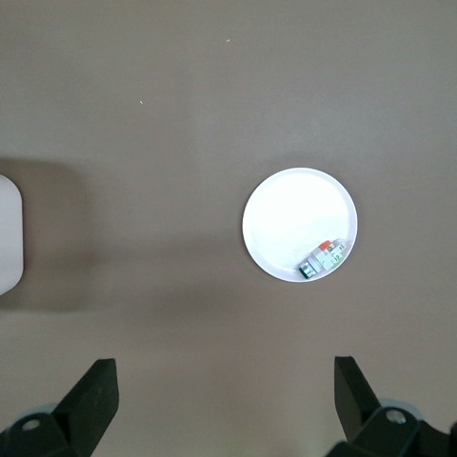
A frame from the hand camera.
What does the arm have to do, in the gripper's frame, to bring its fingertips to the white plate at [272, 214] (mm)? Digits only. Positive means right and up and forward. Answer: +51, +33, +444
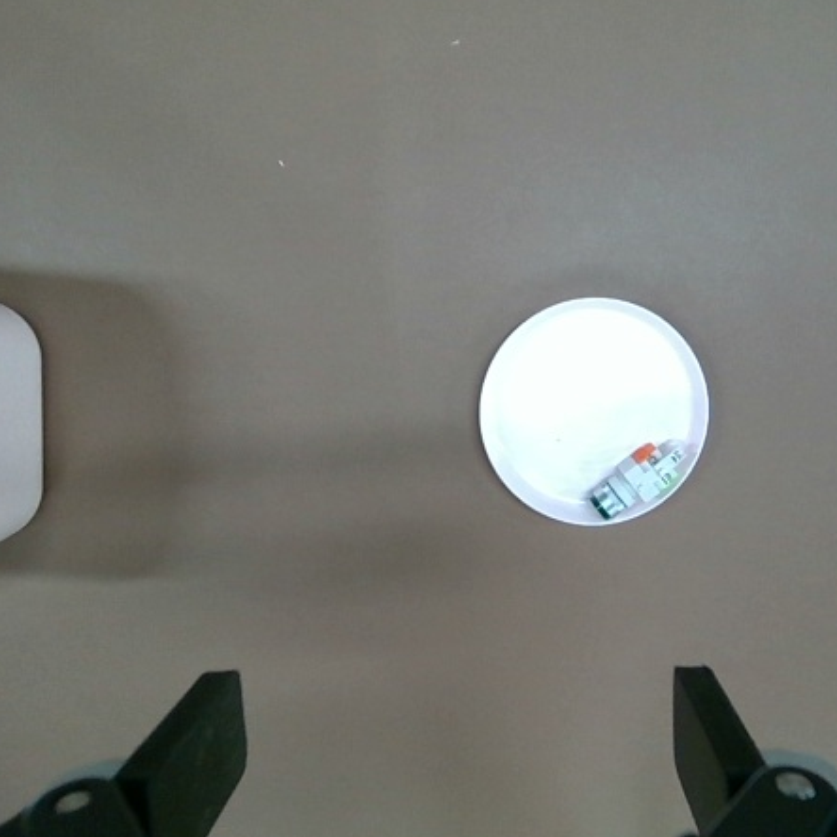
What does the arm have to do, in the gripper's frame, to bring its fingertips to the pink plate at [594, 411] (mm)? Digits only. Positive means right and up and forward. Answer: +86, +12, +440
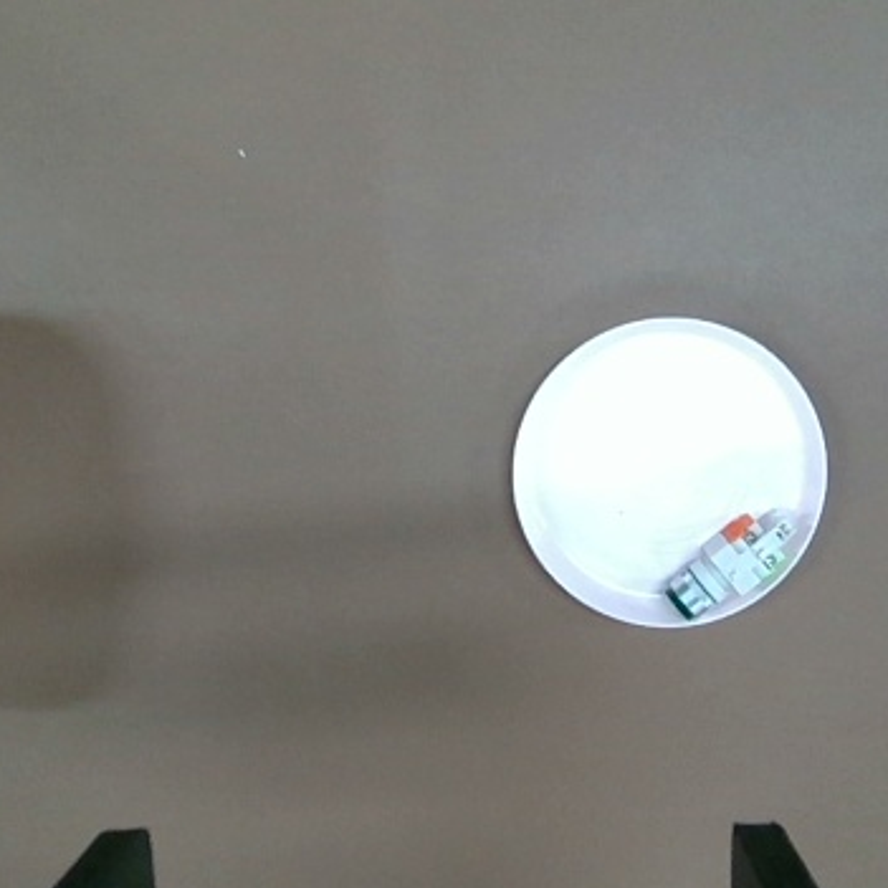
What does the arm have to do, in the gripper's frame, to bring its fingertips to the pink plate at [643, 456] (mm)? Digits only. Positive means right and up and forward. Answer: +96, +28, +432
